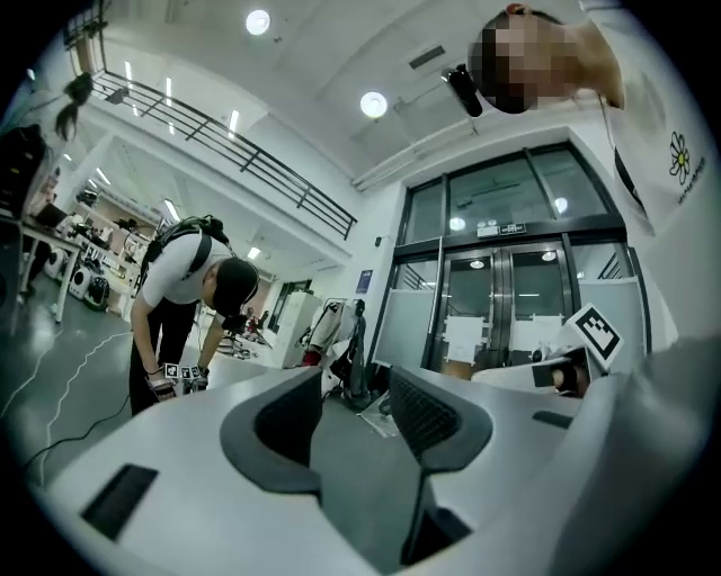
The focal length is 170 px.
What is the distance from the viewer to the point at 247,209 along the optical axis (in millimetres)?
2489

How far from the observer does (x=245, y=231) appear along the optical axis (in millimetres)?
3420

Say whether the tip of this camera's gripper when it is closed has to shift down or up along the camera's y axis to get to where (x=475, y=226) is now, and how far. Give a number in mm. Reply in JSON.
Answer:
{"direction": "up", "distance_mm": 1018}

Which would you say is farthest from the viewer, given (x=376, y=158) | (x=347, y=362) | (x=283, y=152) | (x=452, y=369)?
(x=376, y=158)

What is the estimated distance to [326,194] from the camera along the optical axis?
3.695 metres

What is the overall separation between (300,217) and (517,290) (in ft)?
11.727

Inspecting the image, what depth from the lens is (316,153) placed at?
353.0 cm

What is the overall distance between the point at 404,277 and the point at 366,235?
1329 millimetres

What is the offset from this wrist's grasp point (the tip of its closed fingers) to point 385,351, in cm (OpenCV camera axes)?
(43.9, 103.0, 254.6)

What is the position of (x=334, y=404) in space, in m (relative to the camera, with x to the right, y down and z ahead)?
(-0.334, 1.641, 2.053)

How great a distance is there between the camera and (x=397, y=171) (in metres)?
3.551

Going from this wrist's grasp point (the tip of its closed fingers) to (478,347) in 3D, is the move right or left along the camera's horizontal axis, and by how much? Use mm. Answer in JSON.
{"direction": "right", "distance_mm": 1398}

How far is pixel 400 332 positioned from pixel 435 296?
2.598ft

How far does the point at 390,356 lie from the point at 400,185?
3.666 metres

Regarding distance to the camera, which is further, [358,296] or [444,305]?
[358,296]

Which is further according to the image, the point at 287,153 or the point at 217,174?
the point at 287,153

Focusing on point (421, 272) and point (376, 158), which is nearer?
point (421, 272)

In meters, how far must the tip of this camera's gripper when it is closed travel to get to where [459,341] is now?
2.274

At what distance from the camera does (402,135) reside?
10.377 ft

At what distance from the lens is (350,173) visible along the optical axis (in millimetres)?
4129

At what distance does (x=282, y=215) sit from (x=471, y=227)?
10.849ft

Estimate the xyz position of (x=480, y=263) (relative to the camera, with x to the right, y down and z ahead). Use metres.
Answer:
(1.664, -0.294, 2.031)

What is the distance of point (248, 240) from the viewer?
12.824 feet

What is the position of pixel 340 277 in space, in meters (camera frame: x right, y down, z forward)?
(-0.391, -0.179, 3.763)

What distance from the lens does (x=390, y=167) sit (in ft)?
11.815

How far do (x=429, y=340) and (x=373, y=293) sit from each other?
118.7 centimetres

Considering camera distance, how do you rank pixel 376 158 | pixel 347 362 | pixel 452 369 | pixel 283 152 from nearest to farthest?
pixel 452 369, pixel 347 362, pixel 283 152, pixel 376 158
